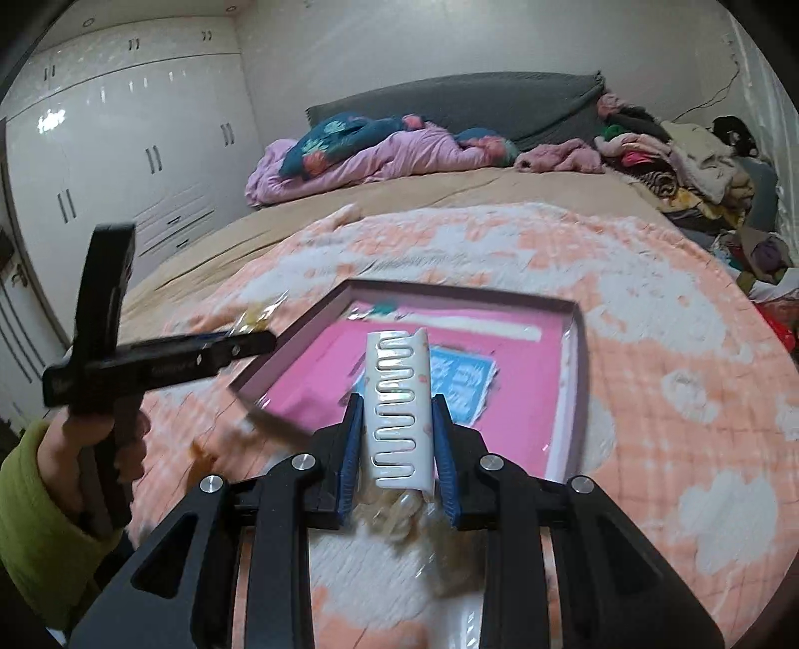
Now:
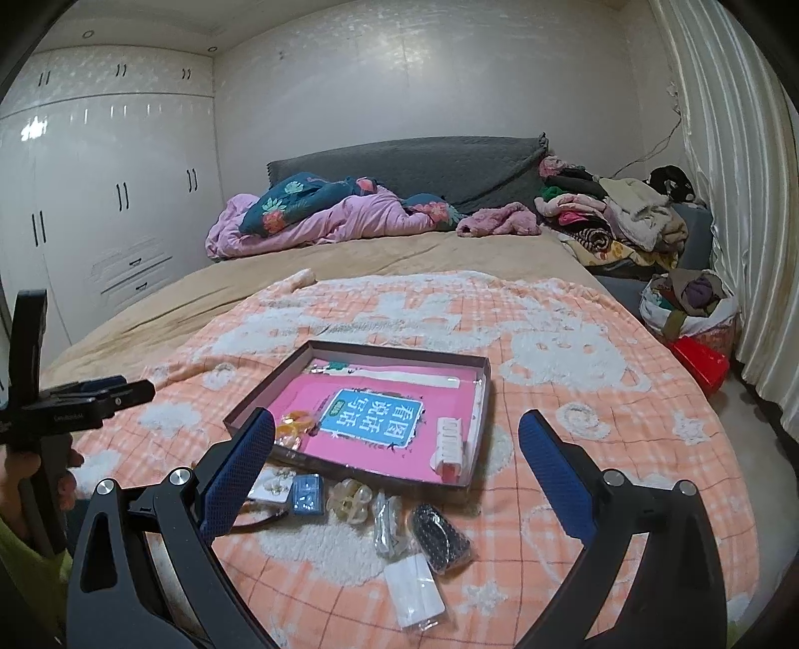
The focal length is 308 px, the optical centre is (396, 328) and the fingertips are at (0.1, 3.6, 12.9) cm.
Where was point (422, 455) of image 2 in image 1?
[496, 437]
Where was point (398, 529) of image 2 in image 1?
[454, 556]
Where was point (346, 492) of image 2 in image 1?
[382, 500]
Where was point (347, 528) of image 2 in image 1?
[381, 546]
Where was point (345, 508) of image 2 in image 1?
[379, 521]
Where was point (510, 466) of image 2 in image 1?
[611, 461]
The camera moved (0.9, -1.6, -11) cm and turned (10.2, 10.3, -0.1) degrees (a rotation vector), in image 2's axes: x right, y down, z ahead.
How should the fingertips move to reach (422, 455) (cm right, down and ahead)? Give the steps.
Same point in image 1: (496, 437)
Lens distortion: small
Corrected for the turn = (496, 437) rotated by (-10.2, -10.3, 0.1) degrees = (443, 497)
Parallax in y = 497 - 455 = 42 px
Pixels from centre = 497 - 328 = 169 px
Depth = (focal length · move down - pixels from centre · move ahead) / parallax = (308 · (-1.6) - 169 · (-11)) / 42 = (-492.8 - (-1859)) / 42 = 1366.2 / 42 = 32.5 cm
Right of the camera ≈ 2.9 cm
Down from the camera ≈ 14.3 cm
Offset = (right, down, depth) - fingertips = (2.9, 14.3, 32.5) - (0.1, 3.6, 12.9) = (2.8, 10.7, 19.6) cm
Between the fingers? no
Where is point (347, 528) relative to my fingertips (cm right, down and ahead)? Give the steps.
Same point in image 1: (381, 546)
Lens distortion: large, but it has little effect on this depth
Corrected for the turn = (381, 546) rotated by (-10.2, -10.3, 0.1) degrees = (316, 650)
Parallax in y = 650 - 528 = 122 px
Pixels from centre = 650 - 328 = 322 px
Depth = (focal length · move down - pixels from centre · move ahead) / parallax = (308 · (-1.6) - 322 · (-11)) / 122 = (-492.8 - (-3542)) / 122 = 3049.2 / 122 = 25.0 cm
Right of the camera ≈ -4.8 cm
Down from the camera ≈ 19.6 cm
Offset = (right, down, depth) - fingertips = (-4.8, 19.6, 25.0) - (0.1, 3.6, 12.9) = (-4.9, 16.0, 12.1) cm
Between the fingers? no
